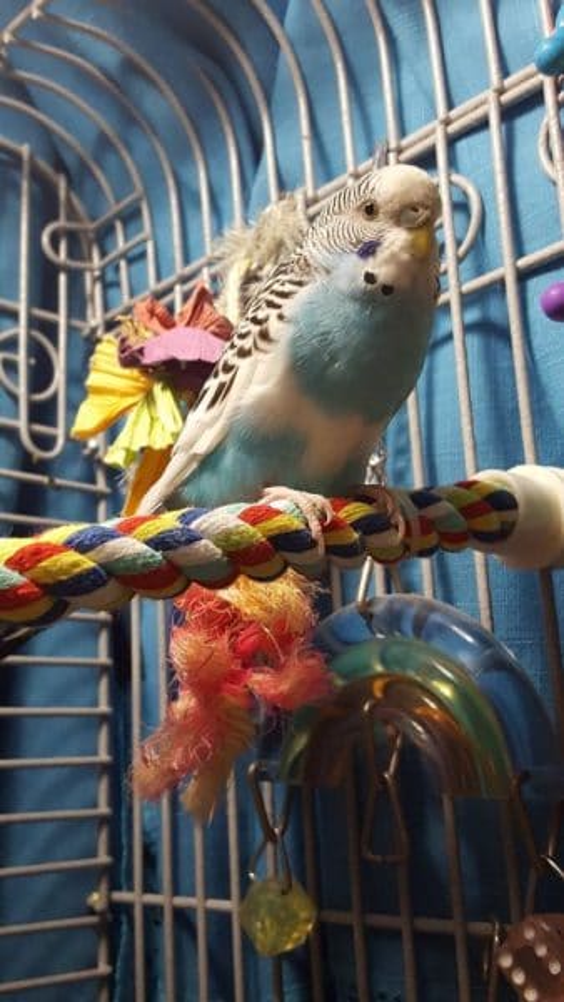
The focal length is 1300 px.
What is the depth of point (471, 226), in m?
0.429
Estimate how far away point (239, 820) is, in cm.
48.5
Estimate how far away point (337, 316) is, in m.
0.346
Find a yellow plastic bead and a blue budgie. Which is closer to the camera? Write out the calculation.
Yellow plastic bead: at (277, 915), depth ~ 39.1 cm
Blue budgie: at (317, 356), depth ~ 34.6 cm
Compare the depths: 34.6 < 39.1
Answer: blue budgie
